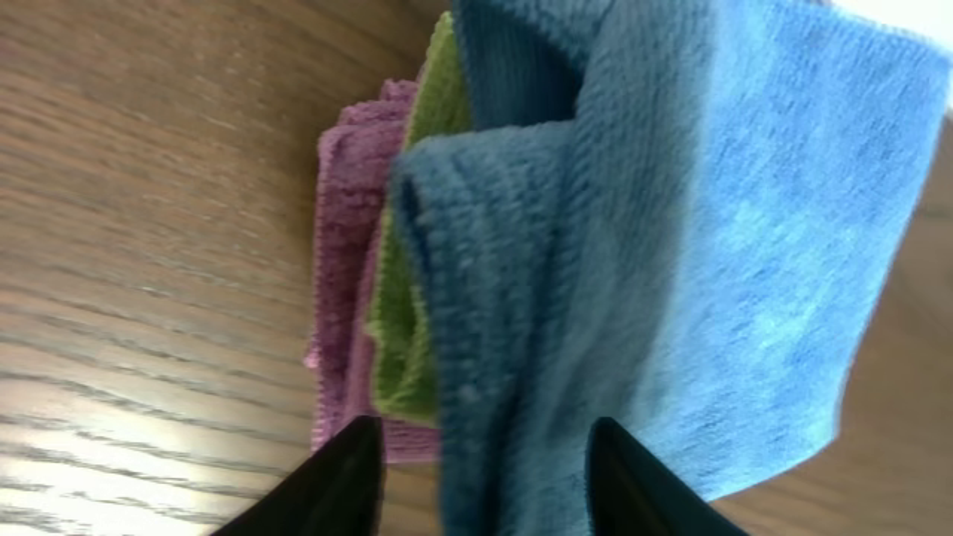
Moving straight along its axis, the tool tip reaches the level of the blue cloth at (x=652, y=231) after 0.8in.
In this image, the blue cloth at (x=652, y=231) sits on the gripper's right.
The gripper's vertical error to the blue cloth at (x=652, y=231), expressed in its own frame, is 1.4in up.
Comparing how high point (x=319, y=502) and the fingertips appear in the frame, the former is lower.
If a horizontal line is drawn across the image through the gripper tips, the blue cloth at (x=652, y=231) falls above it.
